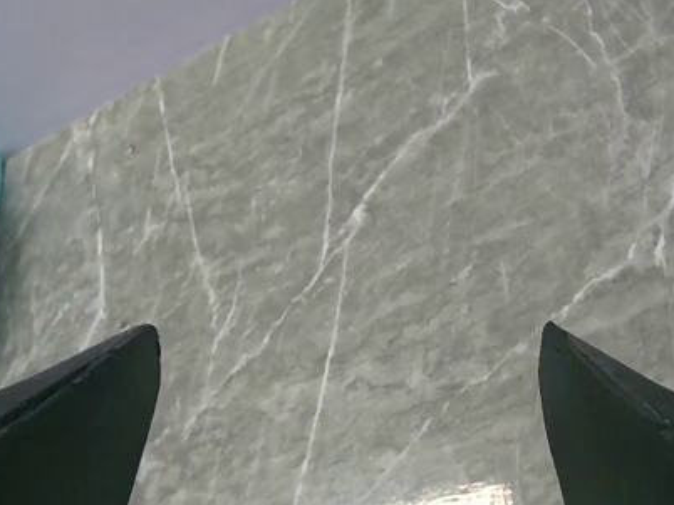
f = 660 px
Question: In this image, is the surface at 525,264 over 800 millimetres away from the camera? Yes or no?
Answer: No.

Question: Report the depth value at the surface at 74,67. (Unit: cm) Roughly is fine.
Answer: 70 centimetres.

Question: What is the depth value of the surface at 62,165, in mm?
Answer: 730 millimetres.

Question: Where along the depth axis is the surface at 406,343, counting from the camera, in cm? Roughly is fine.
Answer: 44 centimetres.

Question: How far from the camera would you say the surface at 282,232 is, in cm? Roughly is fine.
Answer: 54 centimetres.

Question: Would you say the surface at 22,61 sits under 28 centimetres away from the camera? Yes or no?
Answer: No.

